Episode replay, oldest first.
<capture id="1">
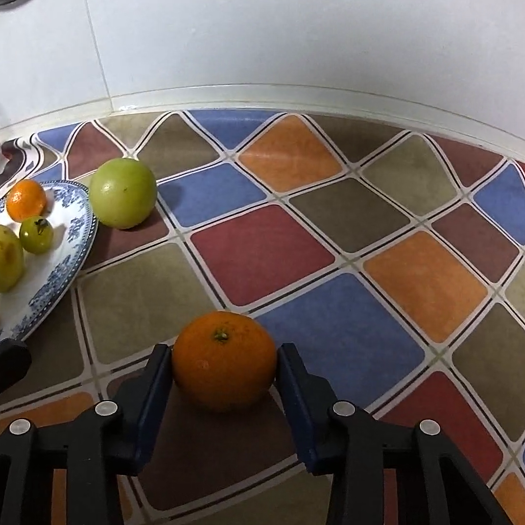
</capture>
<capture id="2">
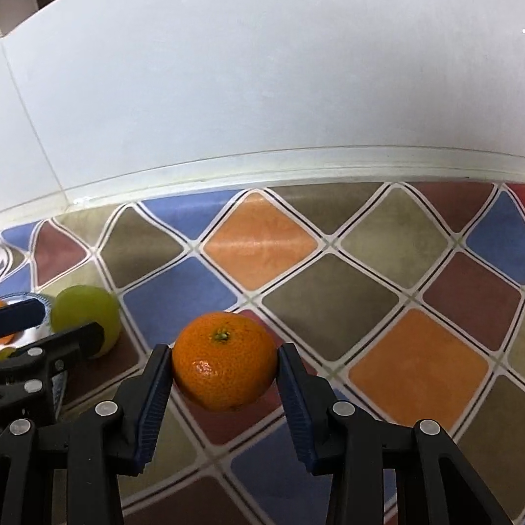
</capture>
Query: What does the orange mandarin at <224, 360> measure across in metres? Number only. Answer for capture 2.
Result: 0.039
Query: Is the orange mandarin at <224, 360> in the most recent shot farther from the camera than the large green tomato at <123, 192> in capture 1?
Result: no
